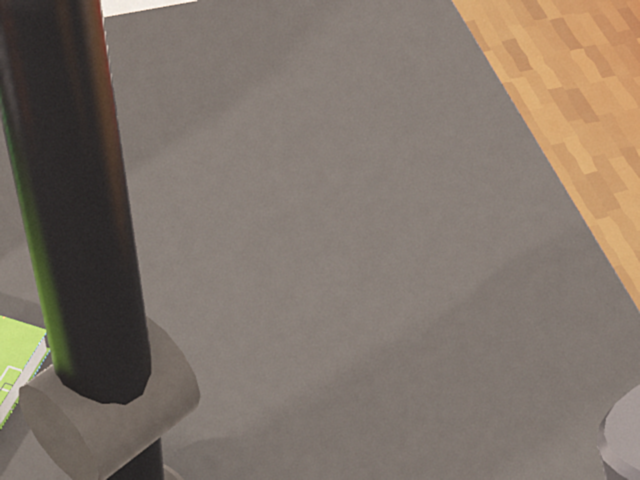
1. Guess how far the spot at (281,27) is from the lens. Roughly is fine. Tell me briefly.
It's 105 cm away.
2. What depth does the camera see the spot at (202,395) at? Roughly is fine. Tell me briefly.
The spot at (202,395) sits about 83 cm away.
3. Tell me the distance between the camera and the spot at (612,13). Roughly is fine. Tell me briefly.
I'd estimate 234 cm.
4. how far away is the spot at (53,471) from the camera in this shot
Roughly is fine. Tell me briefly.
I'd estimate 80 cm.
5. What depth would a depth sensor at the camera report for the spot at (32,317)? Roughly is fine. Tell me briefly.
That's 87 cm.
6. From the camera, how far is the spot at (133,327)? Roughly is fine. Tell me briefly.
Estimated at 62 cm.
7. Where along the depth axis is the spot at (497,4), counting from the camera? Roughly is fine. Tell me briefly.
That's 235 cm.
